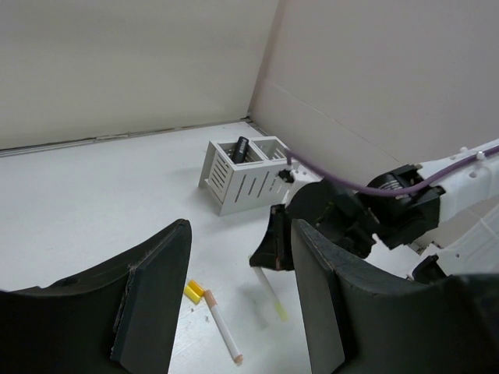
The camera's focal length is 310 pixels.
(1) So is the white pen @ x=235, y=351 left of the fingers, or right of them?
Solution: Left.
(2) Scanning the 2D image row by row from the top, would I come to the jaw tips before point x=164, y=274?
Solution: Yes.
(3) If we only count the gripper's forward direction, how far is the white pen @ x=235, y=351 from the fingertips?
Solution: 18 mm.
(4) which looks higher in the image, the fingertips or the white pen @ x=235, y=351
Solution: The fingertips.
